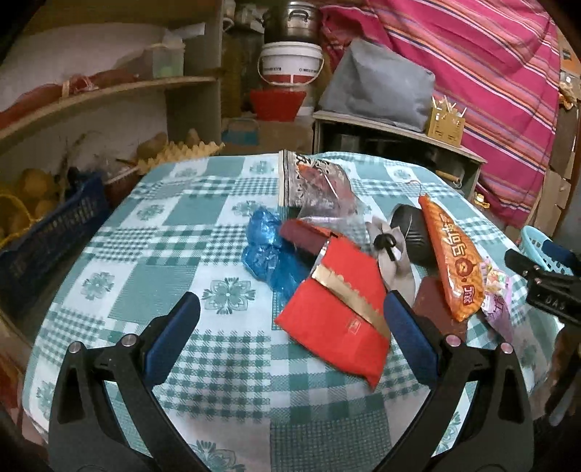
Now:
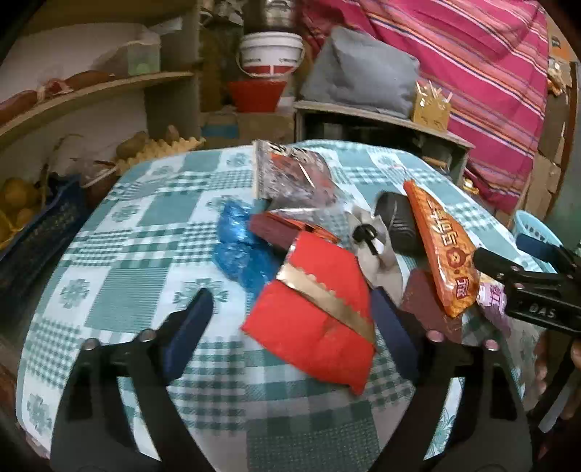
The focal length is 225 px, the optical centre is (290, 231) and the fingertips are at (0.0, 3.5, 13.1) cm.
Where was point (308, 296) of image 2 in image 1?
[337, 293]
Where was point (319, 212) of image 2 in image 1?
[342, 222]
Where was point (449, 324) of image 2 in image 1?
[456, 327]
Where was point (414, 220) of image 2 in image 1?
[427, 232]
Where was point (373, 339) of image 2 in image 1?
[388, 337]
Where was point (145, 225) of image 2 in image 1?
[171, 225]
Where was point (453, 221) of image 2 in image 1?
[463, 234]
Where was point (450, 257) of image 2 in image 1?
[458, 267]
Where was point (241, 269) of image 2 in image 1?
[270, 270]
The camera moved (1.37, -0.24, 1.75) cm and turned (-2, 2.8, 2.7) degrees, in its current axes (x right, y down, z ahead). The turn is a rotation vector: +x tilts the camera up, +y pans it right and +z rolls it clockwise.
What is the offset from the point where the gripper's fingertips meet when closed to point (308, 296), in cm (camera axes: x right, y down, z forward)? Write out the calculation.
Match in image 1: (337, 293)
Lens distortion: small
With the camera's turn undone = (337, 293) rotated by (2, -2.8, -2.7) degrees = (328, 282)
Disparity in x = 328 - 308 = 20 px
Pixels from centre = 328 - 290 = 38 px
Depth = (focal length * move right - pixels from centre * move ahead) / disparity = (225 * 1.37 - 38 * 1.75) / 20 = (308.25 - 66.5) / 20 = 241.75 / 20 = 12.1 cm
Right of the camera = (x - centre x) * depth / focal length = (308 - 290) * 12.1 / 225 = 1.0 cm
Down from the camera = (y - centre y) * depth / focal length = (296 - 231) * 12.1 / 225 = 3.5 cm
Offset = (right, down, depth) - fingertips = (1.0, 3.5, 12.1) - (0.0, 3.5, 13.1) = (1.0, 0.0, -1.0) cm
Between the fingers? yes
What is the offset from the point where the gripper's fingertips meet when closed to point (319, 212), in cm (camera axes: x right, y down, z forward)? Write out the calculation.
Match in image 1: (342, 222)
Lens distortion: small
With the camera's turn undone = (342, 222) rotated by (2, -2.8, -2.7) degrees = (330, 212)
Disparity in x = 330 - 319 = 11 px
Pixels from centre = 330 - 290 = 40 px
Depth = (focal length * move right - pixels from centre * move ahead) / disparity = (225 * 1.37 - 40 * 1.75) / 11 = (308.25 - 70) / 11 = 238.25 / 11 = 21.7 cm
Right of the camera = (x - centre x) * depth / focal length = (319 - 290) * 21.7 / 225 = 2.8 cm
Down from the camera = (y - centre y) * depth / focal length = (212 - 231) * 21.7 / 225 = -1.8 cm
Offset = (right, down, depth) - fingertips = (2.8, -1.8, 21.7) - (0.0, 3.5, 13.1) = (2.8, -5.3, 8.6) cm
Between the fingers? no
